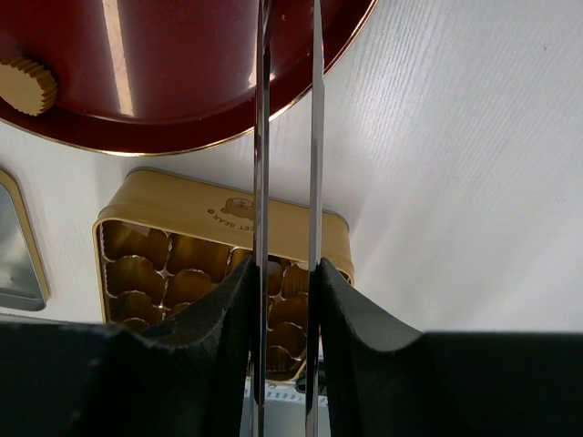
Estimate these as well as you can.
(1) Which object has the greater depth, the plate at pixel (183, 82) or the spot at pixel (234, 255)? Format: JSON
Solution: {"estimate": "spot at pixel (234, 255)"}
(2) Which object has the greater depth, the spot at pixel (371, 184) or the spot at pixel (424, 372)? Format: JSON
Solution: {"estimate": "spot at pixel (371, 184)"}
(3) Which object has the greater depth, the tin at pixel (229, 219) or the spot at pixel (57, 260)? Format: JSON
Solution: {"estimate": "spot at pixel (57, 260)"}
(4) Which object has the greater depth, the spot at pixel (465, 255) or the spot at pixel (394, 124)? Format: JSON
Solution: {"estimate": "spot at pixel (465, 255)"}
